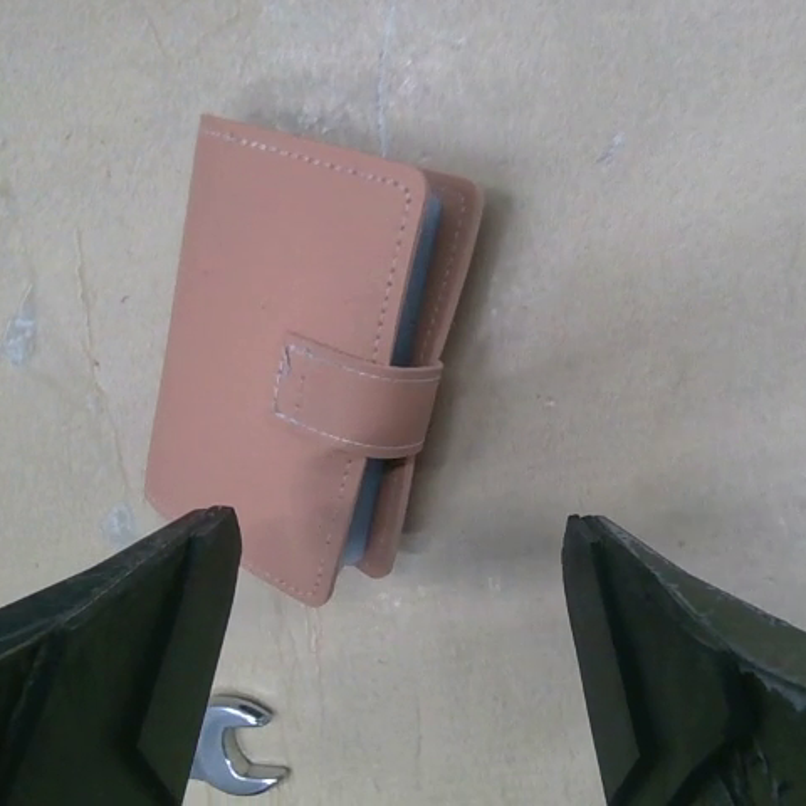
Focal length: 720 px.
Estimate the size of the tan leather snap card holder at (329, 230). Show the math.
Real size ≈ 10.3 cm
Opposite edges: (243, 563), (346, 149)
Size in pixels = sqrt((346 - 243)^2 + (563 - 149)^2) = 427 px
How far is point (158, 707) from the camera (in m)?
0.106
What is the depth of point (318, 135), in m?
0.186
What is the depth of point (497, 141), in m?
0.172
